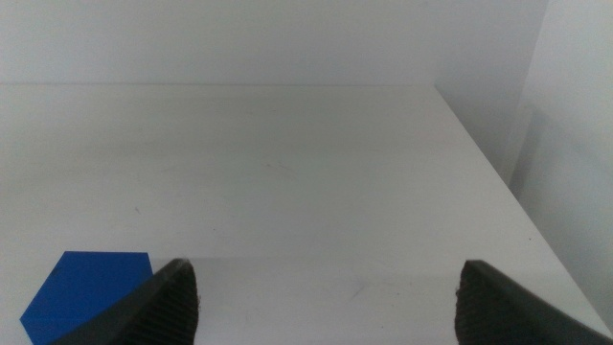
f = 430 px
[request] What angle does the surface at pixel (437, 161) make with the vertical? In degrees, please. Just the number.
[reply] 90
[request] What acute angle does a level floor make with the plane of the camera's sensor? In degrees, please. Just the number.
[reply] 57
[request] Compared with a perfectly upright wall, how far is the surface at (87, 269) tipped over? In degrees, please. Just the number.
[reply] 88
